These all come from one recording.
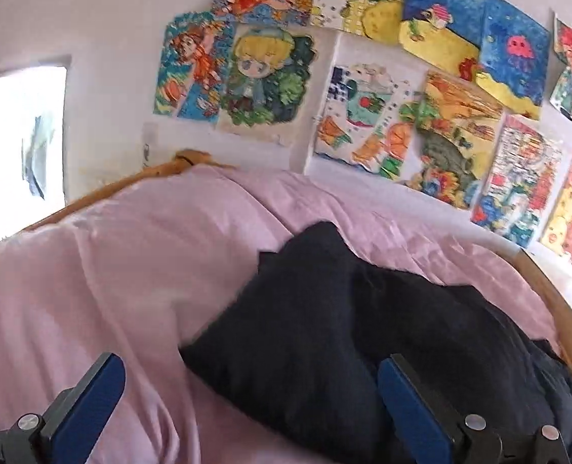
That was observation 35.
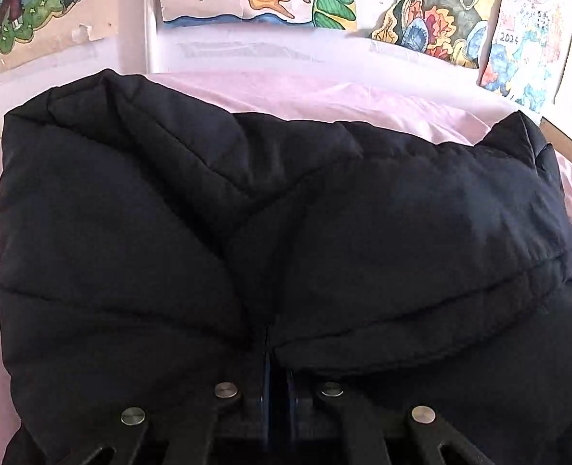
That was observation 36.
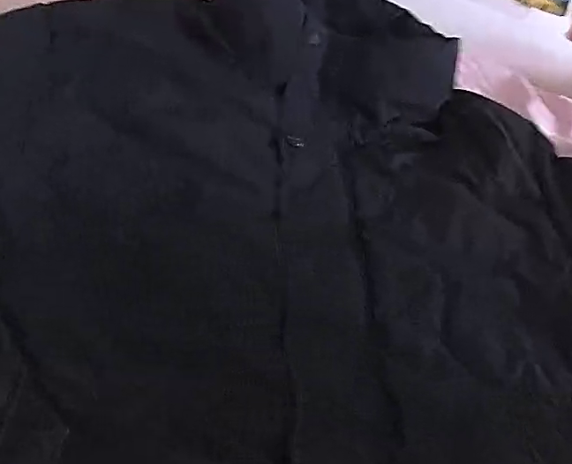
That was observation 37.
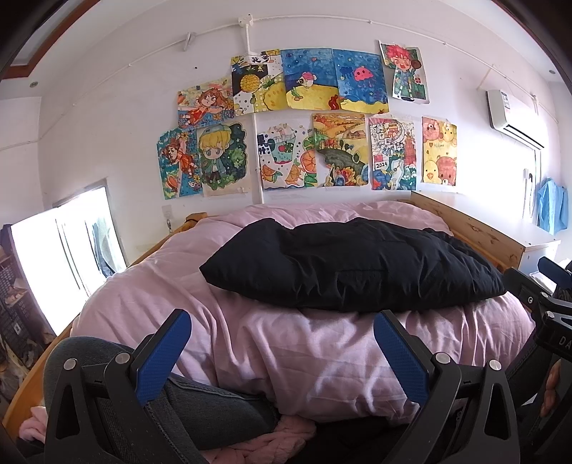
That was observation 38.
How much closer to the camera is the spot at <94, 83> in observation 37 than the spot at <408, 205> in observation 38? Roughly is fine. 0.41 m
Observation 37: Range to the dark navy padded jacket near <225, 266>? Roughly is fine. About 0.35 m
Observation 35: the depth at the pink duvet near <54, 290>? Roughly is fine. About 0.21 m
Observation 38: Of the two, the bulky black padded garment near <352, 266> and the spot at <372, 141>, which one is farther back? The spot at <372, 141>
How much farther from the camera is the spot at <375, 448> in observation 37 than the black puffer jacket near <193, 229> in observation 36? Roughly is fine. 0.16 m
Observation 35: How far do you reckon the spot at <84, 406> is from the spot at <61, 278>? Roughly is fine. About 0.21 m
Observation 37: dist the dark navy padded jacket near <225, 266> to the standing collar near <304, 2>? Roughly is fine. About 0.27 m
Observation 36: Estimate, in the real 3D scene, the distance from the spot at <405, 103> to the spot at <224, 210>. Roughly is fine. About 0.35 m
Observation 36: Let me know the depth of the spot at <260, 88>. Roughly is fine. About 0.28 m
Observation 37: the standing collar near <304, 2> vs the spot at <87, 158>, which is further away The standing collar near <304, 2>
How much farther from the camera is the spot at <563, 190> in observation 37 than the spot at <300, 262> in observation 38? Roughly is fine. 0.17 m
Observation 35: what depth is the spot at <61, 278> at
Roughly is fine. About 0.22 m
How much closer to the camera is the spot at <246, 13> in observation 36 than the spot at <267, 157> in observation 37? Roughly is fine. 0.11 m
